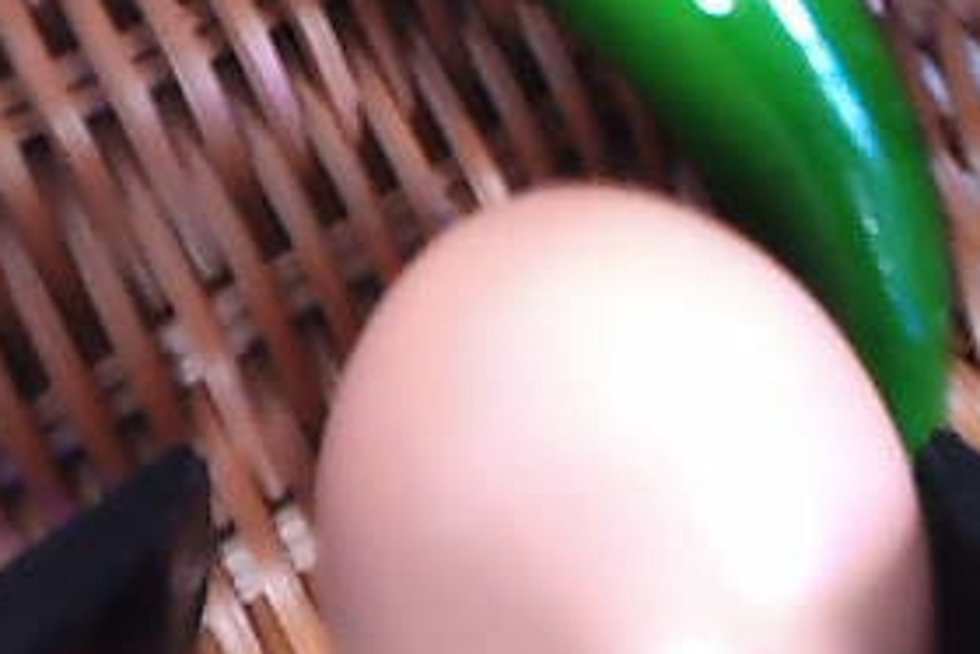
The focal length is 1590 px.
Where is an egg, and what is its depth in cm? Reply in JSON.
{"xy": [624, 575], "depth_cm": 9.7}
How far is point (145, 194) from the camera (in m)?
0.13
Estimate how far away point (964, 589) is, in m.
0.11
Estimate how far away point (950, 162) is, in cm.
14.0
